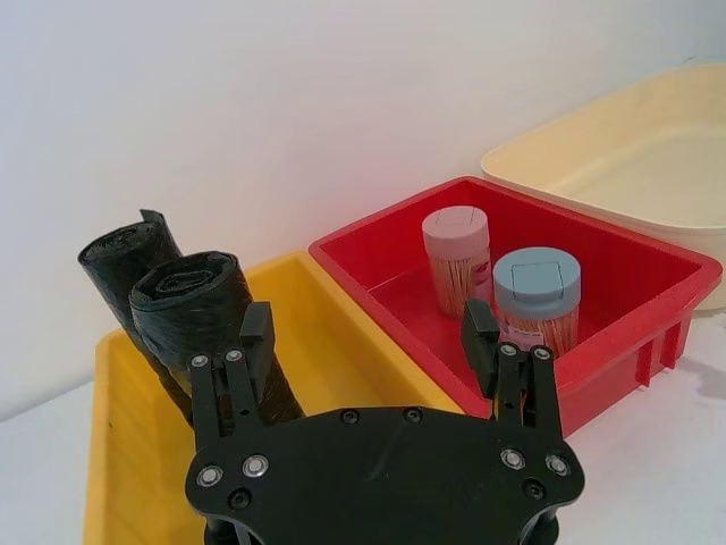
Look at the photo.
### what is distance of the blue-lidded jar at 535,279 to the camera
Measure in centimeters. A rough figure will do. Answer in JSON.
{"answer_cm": 29}

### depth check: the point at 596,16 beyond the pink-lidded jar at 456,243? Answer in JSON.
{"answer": true}

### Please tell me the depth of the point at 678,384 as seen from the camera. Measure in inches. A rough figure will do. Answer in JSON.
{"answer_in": 12}

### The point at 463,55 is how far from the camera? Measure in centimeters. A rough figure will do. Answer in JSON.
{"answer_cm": 49}

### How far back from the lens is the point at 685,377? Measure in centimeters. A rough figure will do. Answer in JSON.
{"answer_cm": 31}

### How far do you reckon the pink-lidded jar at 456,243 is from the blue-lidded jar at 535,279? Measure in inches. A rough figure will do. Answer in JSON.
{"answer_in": 3}

